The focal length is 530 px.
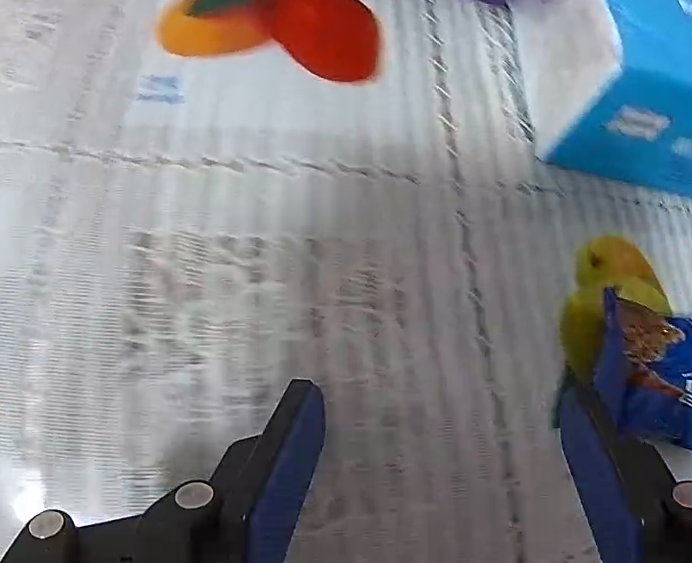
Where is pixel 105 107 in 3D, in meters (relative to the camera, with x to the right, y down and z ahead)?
(-0.078, -0.053, 0.148)

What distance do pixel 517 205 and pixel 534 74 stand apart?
58mm

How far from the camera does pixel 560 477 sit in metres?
0.134

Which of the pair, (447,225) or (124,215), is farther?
(447,225)

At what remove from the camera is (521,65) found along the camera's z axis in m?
0.194

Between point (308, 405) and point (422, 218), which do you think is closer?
point (308, 405)

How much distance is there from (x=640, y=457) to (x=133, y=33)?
0.625ft

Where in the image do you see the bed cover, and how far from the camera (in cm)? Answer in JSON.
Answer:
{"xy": [109, 178], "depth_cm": 14.0}

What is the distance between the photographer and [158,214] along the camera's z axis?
5.53 inches

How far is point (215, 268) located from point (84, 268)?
0.037 meters

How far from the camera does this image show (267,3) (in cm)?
17.7

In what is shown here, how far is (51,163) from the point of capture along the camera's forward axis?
0.138 m

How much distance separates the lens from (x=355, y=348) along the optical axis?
0.456 ft

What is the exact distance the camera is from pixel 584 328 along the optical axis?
15.5 centimetres

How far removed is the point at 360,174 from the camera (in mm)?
160

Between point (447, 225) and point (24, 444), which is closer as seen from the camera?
point (24, 444)

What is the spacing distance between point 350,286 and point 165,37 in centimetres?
10.9

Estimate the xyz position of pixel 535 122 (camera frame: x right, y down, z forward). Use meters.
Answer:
(0.069, -0.059, 0.181)
